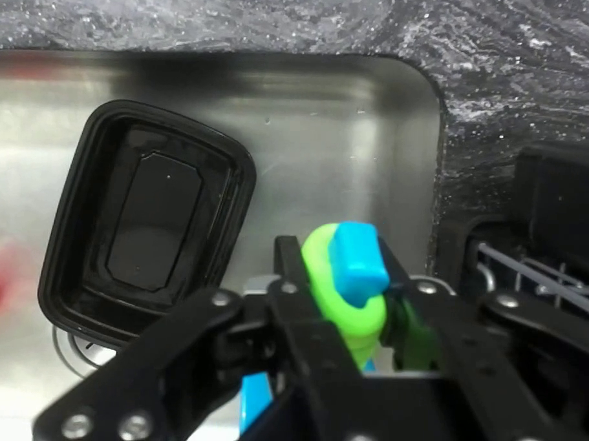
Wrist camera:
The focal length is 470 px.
Operator: Would you mind estimating how wide the black tray at (x=158, y=191) is?
Robot: Roughly 0.157 metres.
Operator: Could you estimate how far the black tray at (x=158, y=191) is from the camera?
Robot: Roughly 0.463 metres.
